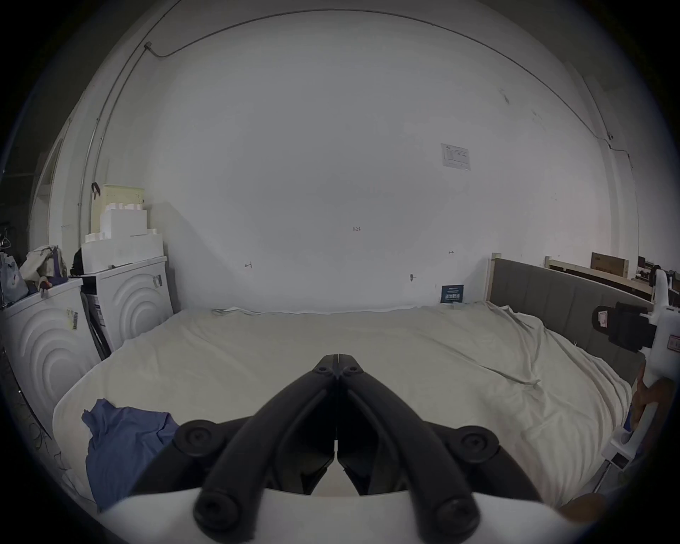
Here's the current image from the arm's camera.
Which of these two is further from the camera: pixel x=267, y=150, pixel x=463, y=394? pixel x=267, y=150
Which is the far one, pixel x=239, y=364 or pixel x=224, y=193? pixel x=224, y=193
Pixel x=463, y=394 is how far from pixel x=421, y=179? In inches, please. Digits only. 43.5
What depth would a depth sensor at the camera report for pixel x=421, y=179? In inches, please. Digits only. 41.5
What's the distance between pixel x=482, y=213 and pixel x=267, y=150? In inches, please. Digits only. 56.0
